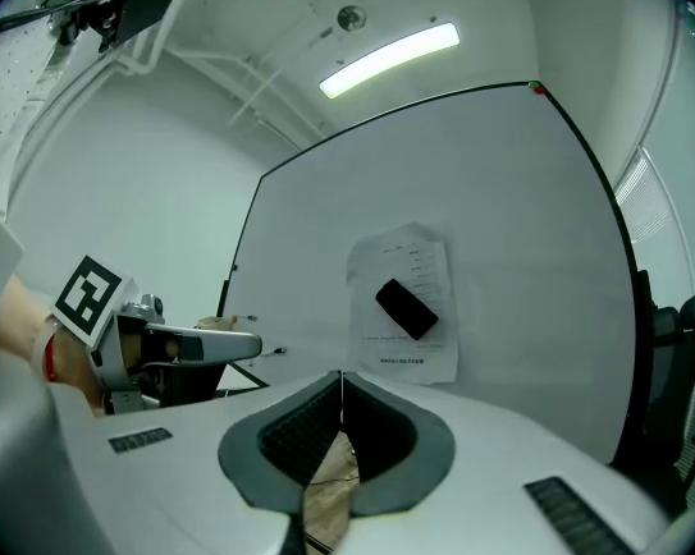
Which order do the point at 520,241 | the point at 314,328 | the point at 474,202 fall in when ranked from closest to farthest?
the point at 520,241 < the point at 474,202 < the point at 314,328

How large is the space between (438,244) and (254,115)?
271.9 cm

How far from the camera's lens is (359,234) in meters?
0.462

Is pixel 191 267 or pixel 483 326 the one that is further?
pixel 191 267

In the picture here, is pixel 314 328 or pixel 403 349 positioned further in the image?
pixel 314 328

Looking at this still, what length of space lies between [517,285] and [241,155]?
2.595 meters

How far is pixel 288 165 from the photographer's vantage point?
2.613 ft

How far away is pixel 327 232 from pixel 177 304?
176.8cm

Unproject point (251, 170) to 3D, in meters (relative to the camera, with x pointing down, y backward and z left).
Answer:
(-1.266, -1.962, 1.130)

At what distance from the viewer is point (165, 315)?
4.330ft

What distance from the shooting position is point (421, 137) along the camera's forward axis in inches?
17.50

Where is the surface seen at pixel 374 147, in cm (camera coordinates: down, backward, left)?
(-40.1, -52.7, -8.5)

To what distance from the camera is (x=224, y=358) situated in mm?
141

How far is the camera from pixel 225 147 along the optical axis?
1.665m

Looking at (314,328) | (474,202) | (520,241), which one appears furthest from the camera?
(314,328)

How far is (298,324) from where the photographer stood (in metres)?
0.494

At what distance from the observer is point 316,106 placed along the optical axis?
2270mm

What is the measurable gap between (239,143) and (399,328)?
2570 mm

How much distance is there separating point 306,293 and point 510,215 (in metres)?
0.491

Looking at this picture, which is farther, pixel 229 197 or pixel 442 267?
pixel 229 197

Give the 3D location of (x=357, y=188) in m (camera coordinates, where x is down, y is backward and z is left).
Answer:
(-0.249, -0.511, -0.030)

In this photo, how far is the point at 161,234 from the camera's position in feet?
4.185

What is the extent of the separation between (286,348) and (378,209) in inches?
17.30
